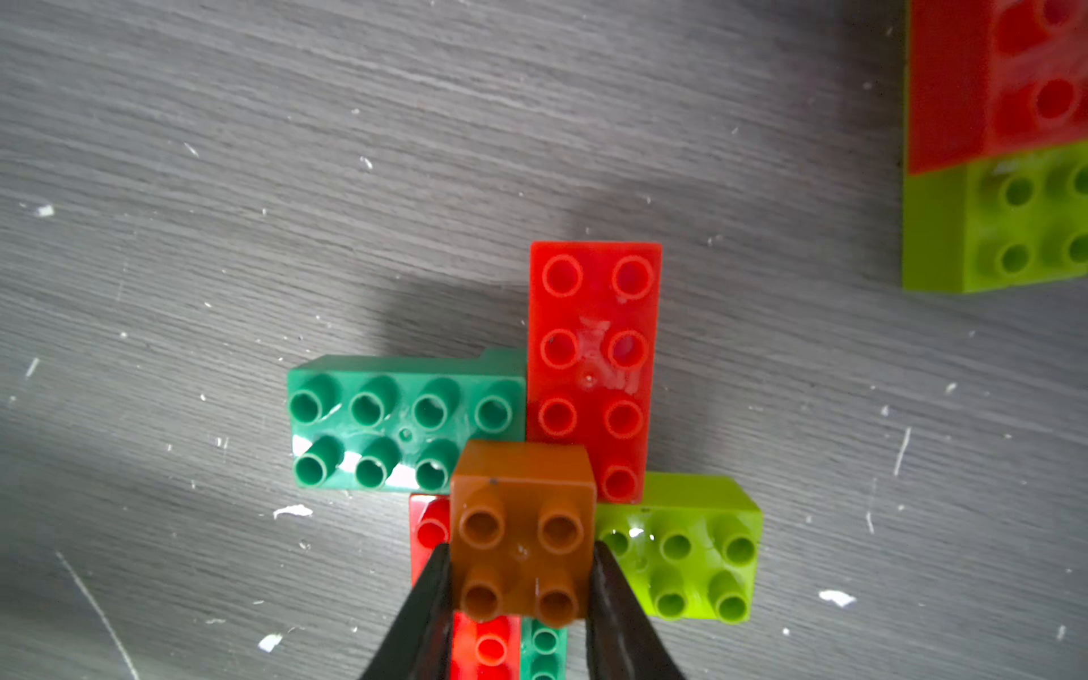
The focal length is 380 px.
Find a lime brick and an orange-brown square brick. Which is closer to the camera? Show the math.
Lime brick: pixel (681, 542), depth ≈ 10.6 cm
Orange-brown square brick: pixel (523, 489), depth ≈ 8.1 cm
Compare the depths: 8.1 < 10.6
Answer: orange-brown square brick
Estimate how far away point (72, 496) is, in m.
0.159
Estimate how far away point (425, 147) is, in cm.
12.6
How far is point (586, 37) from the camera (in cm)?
11.7
